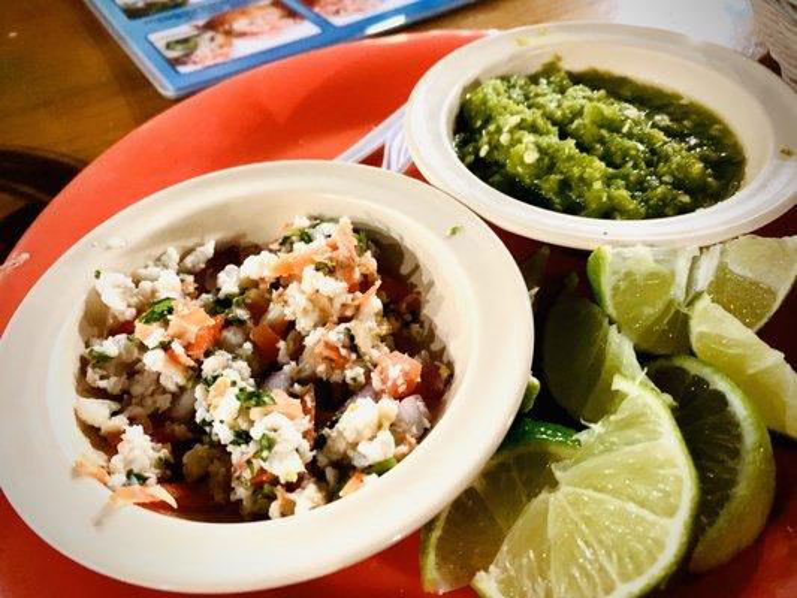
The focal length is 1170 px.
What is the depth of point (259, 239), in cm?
31.0
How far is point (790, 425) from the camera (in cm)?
26.1
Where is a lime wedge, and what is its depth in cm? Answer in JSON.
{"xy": [721, 456], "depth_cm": 25.5}
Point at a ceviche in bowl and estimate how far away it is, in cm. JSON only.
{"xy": [257, 374], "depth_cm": 27.2}
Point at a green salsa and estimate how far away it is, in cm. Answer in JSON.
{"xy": [595, 145], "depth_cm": 32.8}
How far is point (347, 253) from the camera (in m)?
0.278
